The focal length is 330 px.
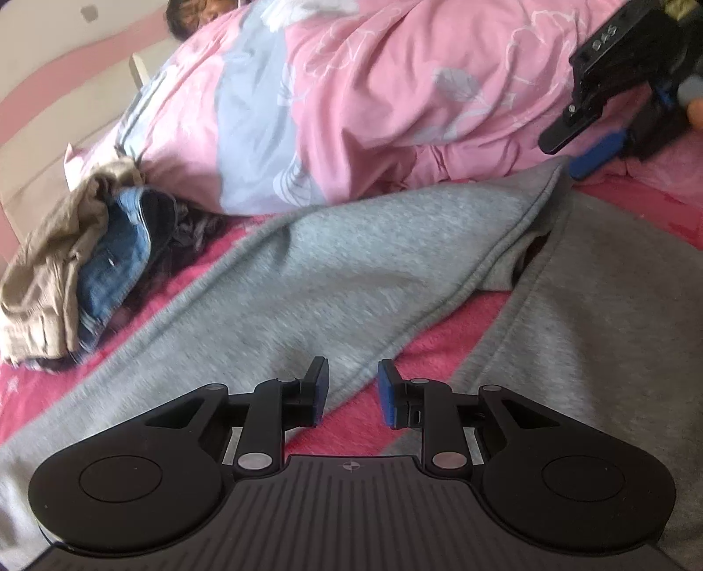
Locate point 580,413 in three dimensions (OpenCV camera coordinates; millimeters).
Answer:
(108, 60, 121)

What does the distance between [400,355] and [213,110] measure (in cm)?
34.7

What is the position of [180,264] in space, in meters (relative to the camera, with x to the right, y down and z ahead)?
(-0.193, -0.026, 0.334)

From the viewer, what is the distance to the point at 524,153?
0.902ft

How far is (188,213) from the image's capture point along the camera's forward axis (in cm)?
36.7

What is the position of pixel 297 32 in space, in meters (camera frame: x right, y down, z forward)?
(-0.054, -0.247, 0.248)

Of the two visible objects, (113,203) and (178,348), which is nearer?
(178,348)

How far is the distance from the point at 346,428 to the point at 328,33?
0.996ft

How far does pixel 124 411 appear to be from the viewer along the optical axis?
0.185 m

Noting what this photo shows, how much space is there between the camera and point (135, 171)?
37.0 cm

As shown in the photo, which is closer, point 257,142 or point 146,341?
point 146,341

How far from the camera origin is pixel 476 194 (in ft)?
0.760

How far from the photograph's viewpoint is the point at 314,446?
0.525ft

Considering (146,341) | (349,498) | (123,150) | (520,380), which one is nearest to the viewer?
(349,498)

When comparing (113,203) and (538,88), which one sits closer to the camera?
(538,88)

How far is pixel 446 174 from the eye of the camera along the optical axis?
1.035ft

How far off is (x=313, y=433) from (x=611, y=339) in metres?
0.176

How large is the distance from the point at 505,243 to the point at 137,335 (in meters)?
0.297

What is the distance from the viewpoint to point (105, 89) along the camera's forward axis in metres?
0.676

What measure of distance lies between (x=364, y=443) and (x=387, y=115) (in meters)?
0.233

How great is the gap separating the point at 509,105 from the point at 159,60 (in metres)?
1.074

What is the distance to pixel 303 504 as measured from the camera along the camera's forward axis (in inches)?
1.99

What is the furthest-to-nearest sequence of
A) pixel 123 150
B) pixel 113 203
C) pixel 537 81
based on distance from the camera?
pixel 123 150, pixel 113 203, pixel 537 81
